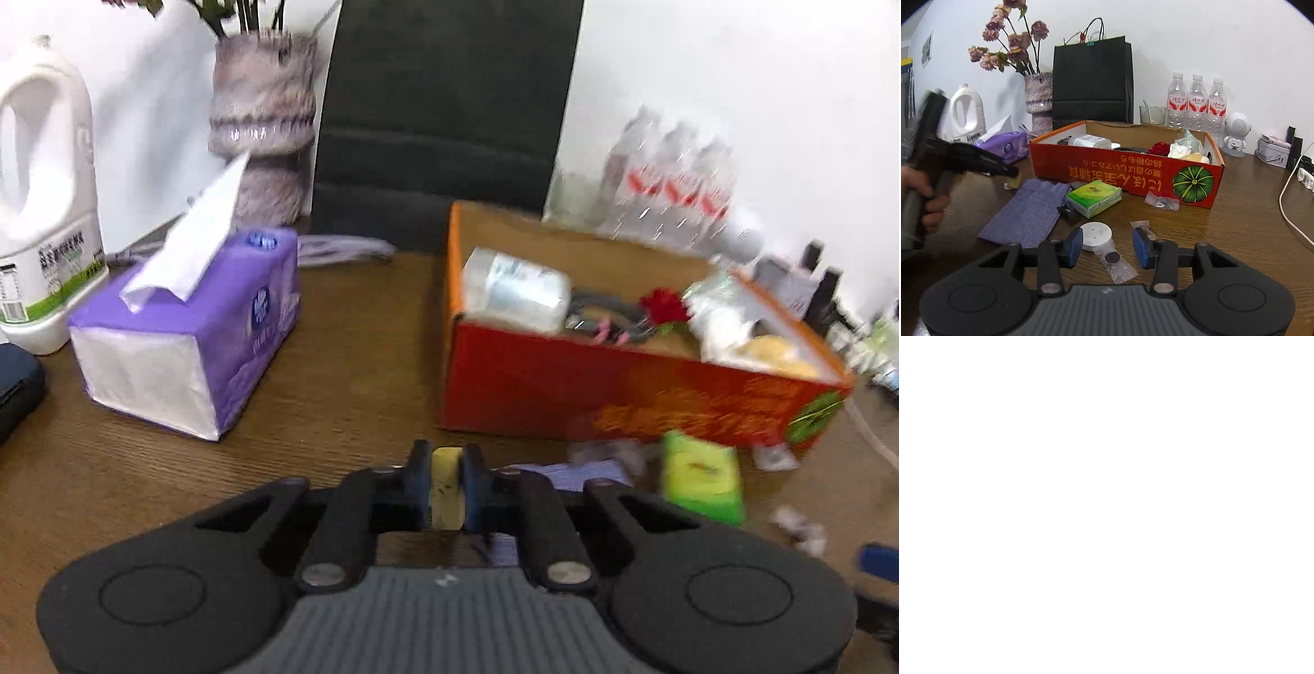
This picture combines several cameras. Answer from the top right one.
Which is the closer of the two, the glossy green tissue pack at (1095,197) or the flat white plastic disc at (1096,235)? -> flat white plastic disc
In this picture, how far from the camera is the red cardboard box at (1125,170) (inches)? -> 10.8
Looking at the picture, what's the actual width of the glossy green tissue pack at (1095,197) (inches)? -> 2.6
Tell me the distance from the viewpoint to the purple knitted pouch at (1029,211). [inches] -> 9.7
